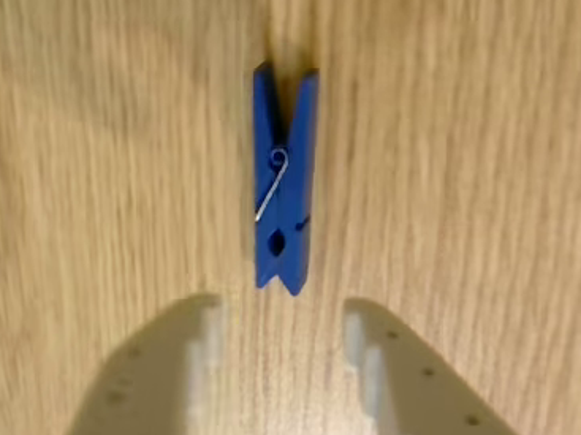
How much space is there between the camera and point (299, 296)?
0.17m

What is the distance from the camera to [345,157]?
6.10 inches

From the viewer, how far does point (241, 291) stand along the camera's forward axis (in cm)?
16.9

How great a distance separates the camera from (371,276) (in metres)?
0.17

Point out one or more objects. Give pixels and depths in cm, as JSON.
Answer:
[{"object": "peg", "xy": [282, 181], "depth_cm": 15.0}]
